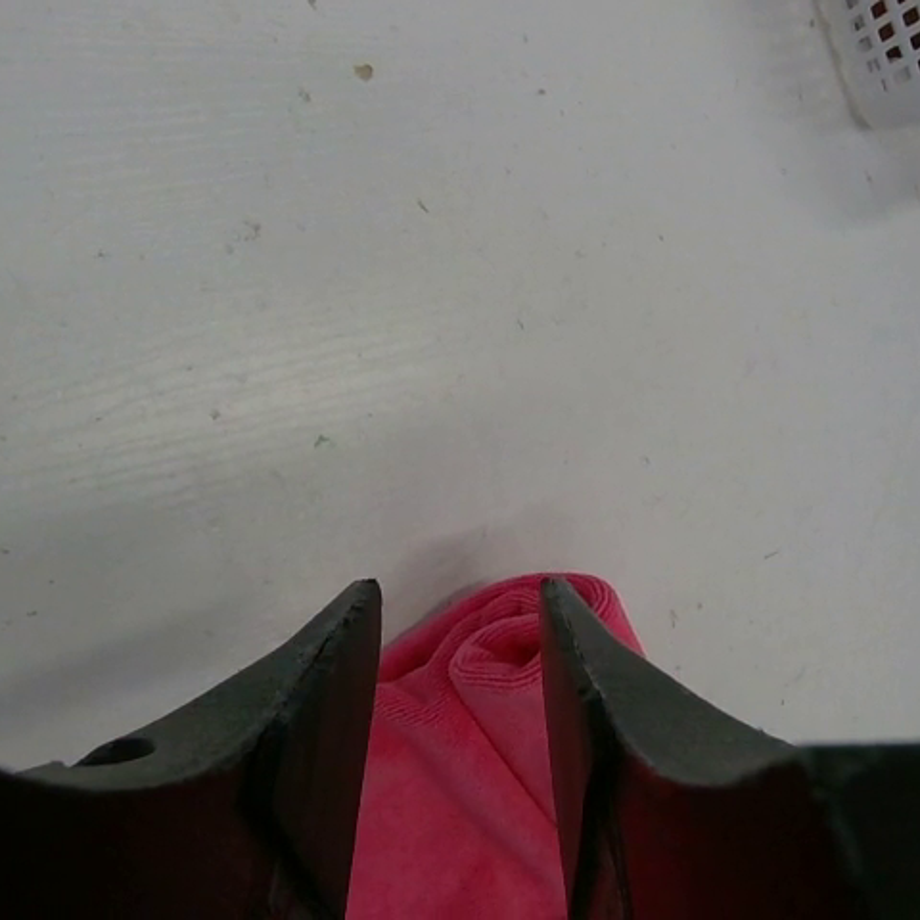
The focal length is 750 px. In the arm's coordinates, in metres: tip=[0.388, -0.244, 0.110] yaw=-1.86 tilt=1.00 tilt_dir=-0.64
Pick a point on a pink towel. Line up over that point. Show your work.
Pink towel: at (459, 838)
Where the gripper would land: (325, 564)
Gap right in the picture ≈ 0.036 m
Gap up in the picture ≈ -0.084 m
Picture right, in the arm's axes = (cos(yaw), sin(yaw)) = (cos(-1.86), sin(-1.86)) = (-0.285, -0.958)
Picture up, in the arm's axes = (-sin(yaw), cos(yaw)) = (0.958, -0.285)
Move = gap right × picture right + gap up × picture up = 0.036 × (-0.285, -0.958) + (-0.084) × (0.958, -0.285) = (-0.091, -0.011) m
New position = tip + move = (0.388, -0.244) + (-0.091, -0.011) = (0.297, -0.255) m
Distance to move = √((-0.091)² + (-0.011)²) = 0.092 m
Already lined up (within 0.02 m)? 0.092 ≥ 0.02, so no
